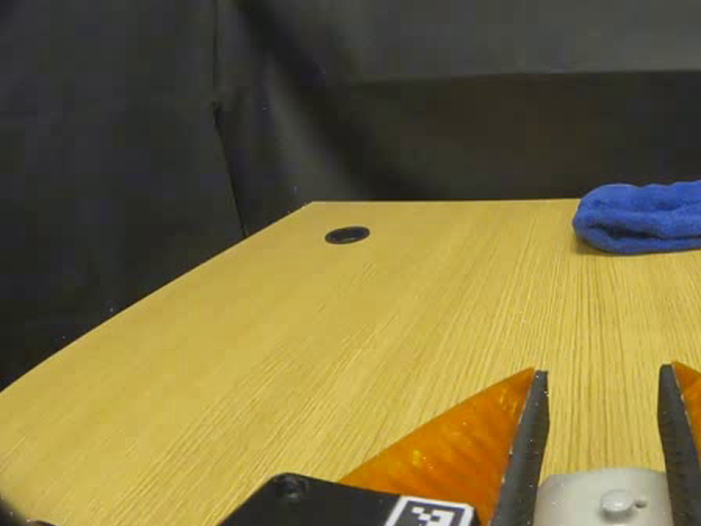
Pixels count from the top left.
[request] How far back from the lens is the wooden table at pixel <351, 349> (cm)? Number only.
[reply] 35.5
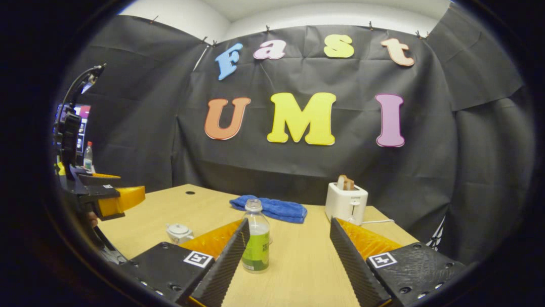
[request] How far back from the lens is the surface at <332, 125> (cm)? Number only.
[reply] 72.5
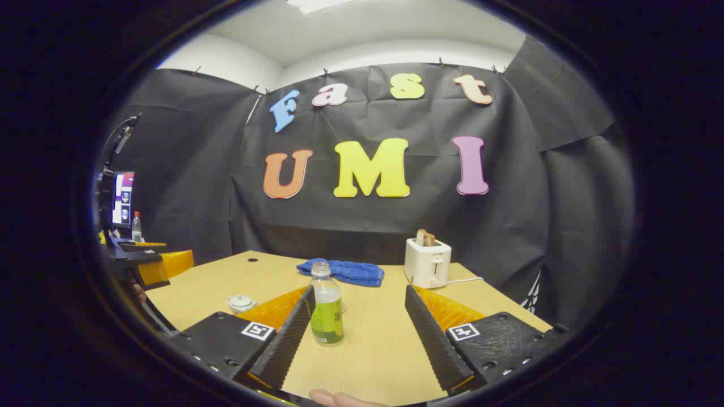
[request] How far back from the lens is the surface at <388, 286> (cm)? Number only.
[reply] 55.4
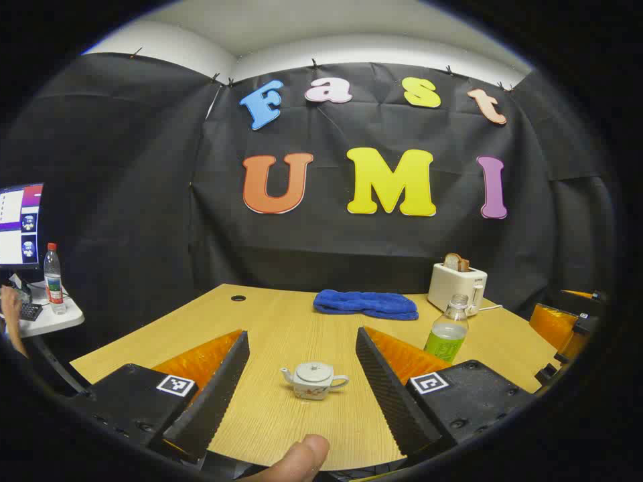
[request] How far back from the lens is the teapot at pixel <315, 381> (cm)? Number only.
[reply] 23.0
